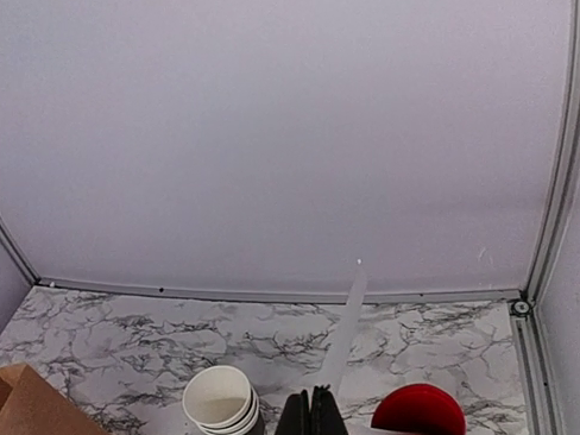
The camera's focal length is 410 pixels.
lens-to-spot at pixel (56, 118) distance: 64.3 cm.
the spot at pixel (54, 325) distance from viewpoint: 81.5 cm.
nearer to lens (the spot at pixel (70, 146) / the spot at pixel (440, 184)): The spot at pixel (440, 184).
